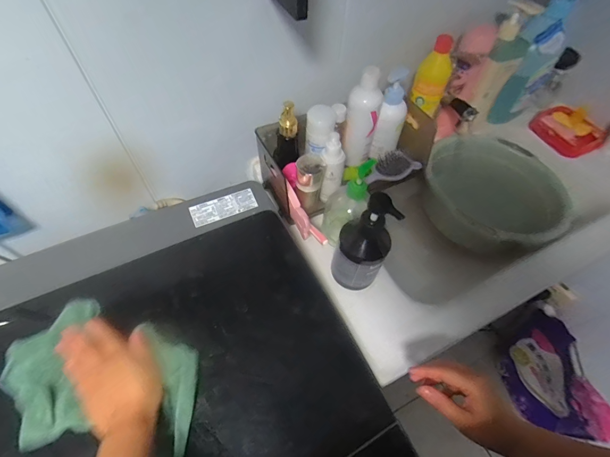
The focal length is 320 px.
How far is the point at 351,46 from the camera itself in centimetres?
56.9

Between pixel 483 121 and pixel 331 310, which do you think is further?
pixel 483 121

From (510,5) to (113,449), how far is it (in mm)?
907

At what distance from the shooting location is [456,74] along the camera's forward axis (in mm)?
652

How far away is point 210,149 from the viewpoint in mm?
638

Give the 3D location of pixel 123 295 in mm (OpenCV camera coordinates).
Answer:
(-246, 90, 439)

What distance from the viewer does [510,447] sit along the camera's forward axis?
347mm

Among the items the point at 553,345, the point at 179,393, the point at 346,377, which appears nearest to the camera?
the point at 179,393

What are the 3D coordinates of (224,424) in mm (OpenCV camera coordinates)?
(-96, 233, 386)

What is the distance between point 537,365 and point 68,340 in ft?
4.200

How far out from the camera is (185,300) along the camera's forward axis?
0.458m

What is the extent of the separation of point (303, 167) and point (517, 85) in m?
0.538

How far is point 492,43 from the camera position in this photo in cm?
61.0

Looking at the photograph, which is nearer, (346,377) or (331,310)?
(346,377)

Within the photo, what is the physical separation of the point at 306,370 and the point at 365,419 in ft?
0.300

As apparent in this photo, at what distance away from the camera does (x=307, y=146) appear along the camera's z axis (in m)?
0.592

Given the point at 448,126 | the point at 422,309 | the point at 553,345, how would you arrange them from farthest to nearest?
1. the point at 553,345
2. the point at 448,126
3. the point at 422,309

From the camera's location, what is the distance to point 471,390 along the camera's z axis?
14.28 inches

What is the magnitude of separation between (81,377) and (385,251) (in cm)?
41.8

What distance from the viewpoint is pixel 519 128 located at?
2.634 ft

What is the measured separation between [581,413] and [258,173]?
1.067 m

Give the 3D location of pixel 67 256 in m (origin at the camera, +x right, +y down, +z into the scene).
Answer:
(-0.370, 0.044, 0.506)

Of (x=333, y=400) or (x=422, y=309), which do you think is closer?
(x=333, y=400)
